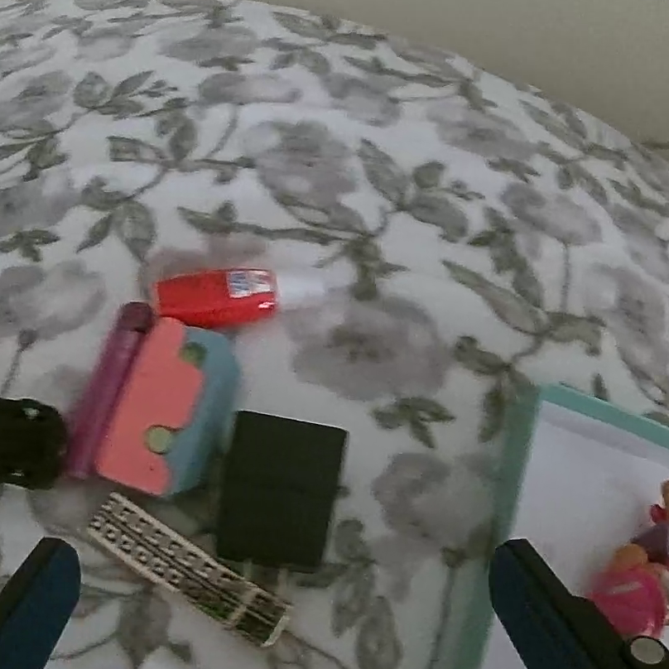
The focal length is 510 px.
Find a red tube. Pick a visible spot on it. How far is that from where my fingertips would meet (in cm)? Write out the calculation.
Where the fingertips would meet: pixel (279, 532), depth ≈ 13.1 cm
Red tube: pixel (218, 299), depth ≈ 21.4 cm
Forward = object depth − fingertip depth = 21.4 − 13.1 = 8.3 cm
Right of the fingertips ≈ -2.6 cm
Down from the fingertips ≈ -7.8 cm
Total distance = √(forward² + right² + down²) = √(8.3² + (-2.6)² + (-7.8)²) = 11.7 cm
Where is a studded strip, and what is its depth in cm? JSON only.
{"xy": [193, 581], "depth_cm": 17.5}
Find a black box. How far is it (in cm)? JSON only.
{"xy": [281, 489], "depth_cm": 17.5}
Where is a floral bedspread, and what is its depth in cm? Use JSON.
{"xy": [199, 122], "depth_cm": 28.0}
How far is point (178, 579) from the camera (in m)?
0.175
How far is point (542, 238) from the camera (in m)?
0.261
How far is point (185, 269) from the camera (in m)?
0.238
